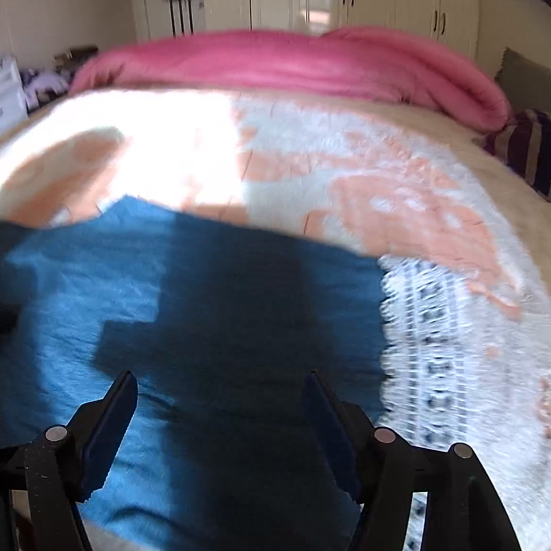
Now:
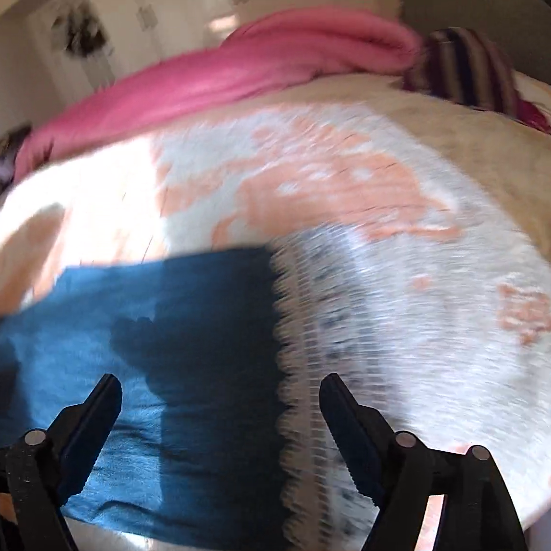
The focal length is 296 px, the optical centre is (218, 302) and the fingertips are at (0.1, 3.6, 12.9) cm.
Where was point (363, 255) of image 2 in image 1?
[464, 308]
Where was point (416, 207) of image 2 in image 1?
[493, 274]
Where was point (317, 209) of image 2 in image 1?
[412, 238]
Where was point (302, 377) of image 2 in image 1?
[399, 417]
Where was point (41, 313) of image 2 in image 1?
[80, 240]
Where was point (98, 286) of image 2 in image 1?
[161, 229]
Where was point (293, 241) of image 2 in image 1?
[404, 268]
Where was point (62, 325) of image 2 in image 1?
[104, 263]
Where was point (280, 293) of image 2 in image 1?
[387, 318]
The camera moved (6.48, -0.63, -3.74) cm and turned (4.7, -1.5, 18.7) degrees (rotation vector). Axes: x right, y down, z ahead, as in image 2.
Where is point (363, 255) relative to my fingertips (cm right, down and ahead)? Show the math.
Match in image 1: (464, 308)
Lens distortion: too large to triangulate
Estimated depth ≈ 21.4 cm
Right of the camera ≈ 11.6 cm
Down from the camera ≈ -3.8 cm
From the fingertips = (right, down, depth) − fingertips = (11.6, -3.8, 21.4) − (0.1, 3.6, 12.9) = (11.5, -7.4, 8.5) cm
Would closing now pinch that exact spot? no
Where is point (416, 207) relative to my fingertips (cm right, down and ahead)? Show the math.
Match in image 1: (493, 274)
Lens distortion: too large to triangulate
Estimated depth ≈ 23.4 cm
Right of the camera ≈ 19.6 cm
Down from the camera ≈ -9.5 cm
From the fingertips = (right, down, depth) − fingertips = (19.6, -9.5, 23.4) − (0.1, 3.6, 12.9) = (19.5, -13.1, 10.5) cm
Would closing now pinch that exact spot? no
